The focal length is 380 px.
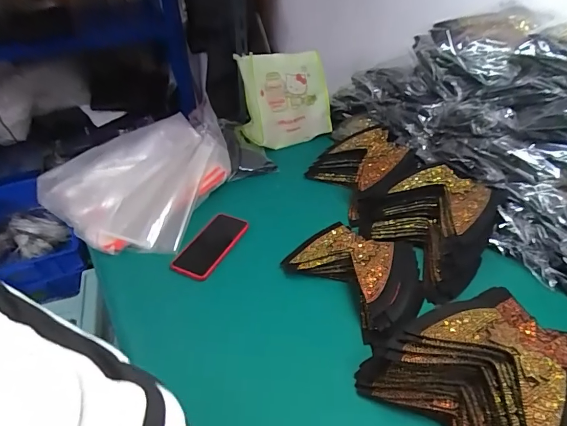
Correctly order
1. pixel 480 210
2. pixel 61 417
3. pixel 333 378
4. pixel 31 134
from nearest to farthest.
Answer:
pixel 61 417, pixel 333 378, pixel 480 210, pixel 31 134

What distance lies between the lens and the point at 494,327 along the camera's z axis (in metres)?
0.505

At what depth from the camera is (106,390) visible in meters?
0.222

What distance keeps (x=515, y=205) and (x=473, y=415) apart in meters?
0.395

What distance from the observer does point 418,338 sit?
50.4 cm

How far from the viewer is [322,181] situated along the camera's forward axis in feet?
3.053

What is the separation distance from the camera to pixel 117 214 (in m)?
0.833

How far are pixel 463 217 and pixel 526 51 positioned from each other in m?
0.281

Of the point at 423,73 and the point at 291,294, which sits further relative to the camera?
the point at 423,73

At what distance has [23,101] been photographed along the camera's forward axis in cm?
179.3

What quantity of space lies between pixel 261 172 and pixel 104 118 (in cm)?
158.4

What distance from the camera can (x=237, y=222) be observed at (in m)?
0.815

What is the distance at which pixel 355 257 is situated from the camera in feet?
2.207

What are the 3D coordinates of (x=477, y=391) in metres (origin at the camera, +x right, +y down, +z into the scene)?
(0.248, 0.228, 0.476)

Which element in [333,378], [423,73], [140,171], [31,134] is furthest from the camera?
[31,134]

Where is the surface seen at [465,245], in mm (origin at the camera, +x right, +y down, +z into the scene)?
(314, 55, 643)

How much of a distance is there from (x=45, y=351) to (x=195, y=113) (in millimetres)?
891

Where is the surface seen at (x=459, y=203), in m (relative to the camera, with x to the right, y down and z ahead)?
(0.315, -0.017, 0.667)

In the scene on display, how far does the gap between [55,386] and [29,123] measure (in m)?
2.184

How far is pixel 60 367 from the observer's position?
20.6 centimetres

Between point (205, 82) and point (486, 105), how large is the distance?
67.96 inches

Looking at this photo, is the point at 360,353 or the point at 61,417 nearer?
the point at 61,417

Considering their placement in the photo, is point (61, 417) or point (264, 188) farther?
point (264, 188)
